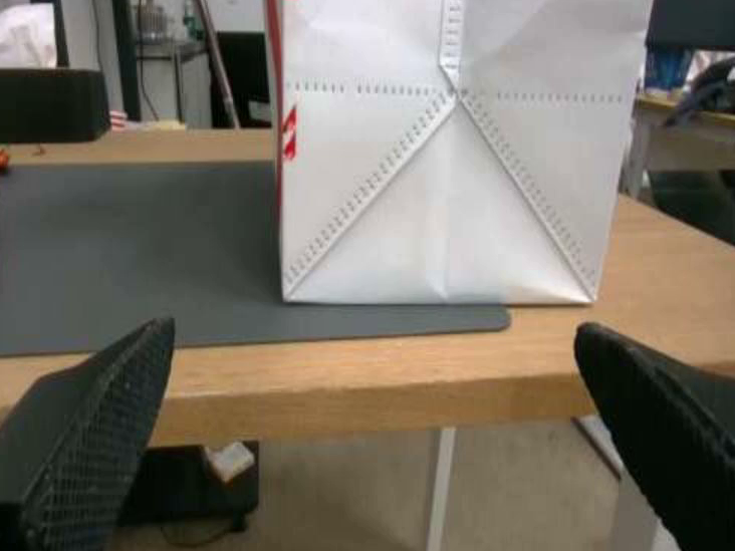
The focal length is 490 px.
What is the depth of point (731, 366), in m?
0.270
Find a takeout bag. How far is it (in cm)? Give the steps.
Location: (451, 82)
Endpoints: (275, 125), (629, 125)
Apparent span = 629 - 275 = 354 px
Physical span ≈ 20.1 cm
Depth = focal length × physical span / apparent span = 490 × 20.1 / 354 = 27.8 cm
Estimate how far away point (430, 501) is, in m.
1.206
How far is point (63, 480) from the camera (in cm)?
7.2
